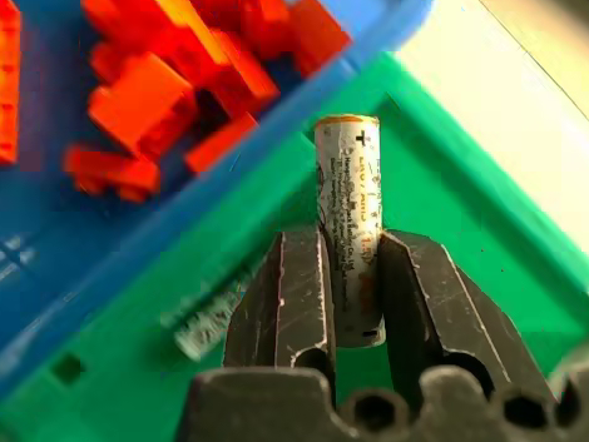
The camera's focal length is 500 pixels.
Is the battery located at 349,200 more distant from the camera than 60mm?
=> yes
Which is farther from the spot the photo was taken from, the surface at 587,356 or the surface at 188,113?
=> The surface at 188,113, it's more distant.
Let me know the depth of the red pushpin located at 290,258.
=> I don't see the red pushpin anywhere in the frame.
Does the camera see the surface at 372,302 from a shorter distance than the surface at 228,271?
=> yes
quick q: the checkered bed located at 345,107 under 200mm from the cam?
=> No checkered bed in view, so I can't say.
